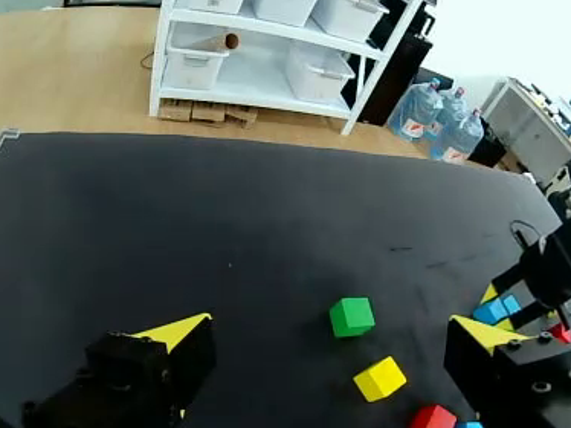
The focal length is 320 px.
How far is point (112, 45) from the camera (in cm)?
163.8
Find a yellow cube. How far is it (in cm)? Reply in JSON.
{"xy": [380, 379], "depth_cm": 24.9}
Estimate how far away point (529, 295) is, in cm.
45.9
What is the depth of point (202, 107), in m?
1.476
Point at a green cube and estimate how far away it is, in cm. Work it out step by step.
Position in the image: (350, 314)
Edges: (332, 320), (371, 313)
Apparent span = sqrt((371 - 332)**2 + (320 - 313)**2) = 40 px
Physical span ~ 3.8 cm
Distance = focal length * physical span / apparent span = 320 * 3.8 / 40 = 30.4 cm
